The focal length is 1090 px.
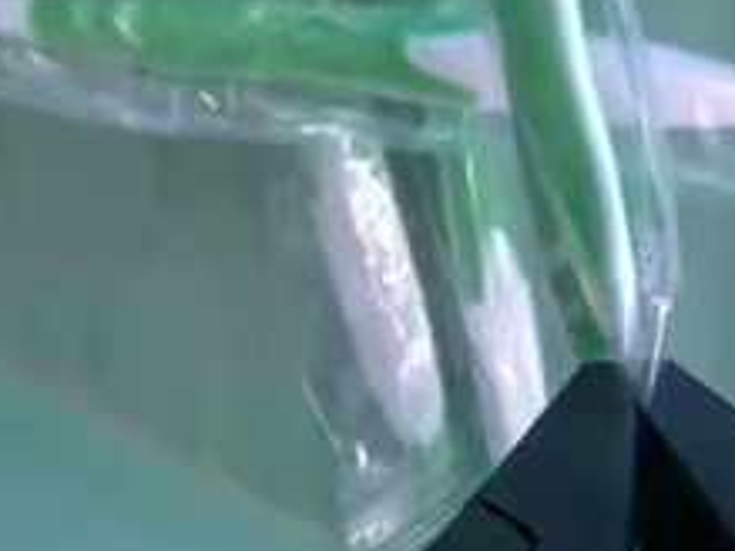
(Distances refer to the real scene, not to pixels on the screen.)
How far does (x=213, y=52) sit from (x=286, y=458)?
0.236 feet

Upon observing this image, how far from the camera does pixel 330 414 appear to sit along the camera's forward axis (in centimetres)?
18.9

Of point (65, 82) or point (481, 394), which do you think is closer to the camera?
point (65, 82)

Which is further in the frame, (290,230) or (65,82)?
(290,230)

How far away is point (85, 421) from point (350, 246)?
0.160 ft

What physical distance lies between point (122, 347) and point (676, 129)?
0.317 ft

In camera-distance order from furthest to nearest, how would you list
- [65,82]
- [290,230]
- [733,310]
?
[733,310] > [290,230] > [65,82]

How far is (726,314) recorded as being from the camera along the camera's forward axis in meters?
0.211

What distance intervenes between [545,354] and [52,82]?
8.9 centimetres

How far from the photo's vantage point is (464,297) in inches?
7.18

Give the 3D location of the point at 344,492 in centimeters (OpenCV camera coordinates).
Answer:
(-0.3, 3.8, 19.6)

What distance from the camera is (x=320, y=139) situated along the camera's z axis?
0.544 feet

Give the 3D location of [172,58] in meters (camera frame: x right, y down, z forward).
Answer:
(-0.026, -0.030, 0.154)

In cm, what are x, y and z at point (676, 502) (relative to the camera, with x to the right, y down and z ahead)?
(2.4, 1.7, 8.1)

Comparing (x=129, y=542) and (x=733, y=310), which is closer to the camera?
(x=129, y=542)

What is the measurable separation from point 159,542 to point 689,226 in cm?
10.8

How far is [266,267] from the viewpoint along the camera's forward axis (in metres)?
0.175

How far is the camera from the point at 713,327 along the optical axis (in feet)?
0.691

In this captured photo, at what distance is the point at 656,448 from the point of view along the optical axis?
0.277 feet

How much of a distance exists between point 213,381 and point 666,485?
0.108 meters

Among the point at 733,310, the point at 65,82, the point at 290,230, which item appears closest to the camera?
the point at 65,82

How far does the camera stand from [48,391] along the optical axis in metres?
0.175

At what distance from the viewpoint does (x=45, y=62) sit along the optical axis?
5.96 inches
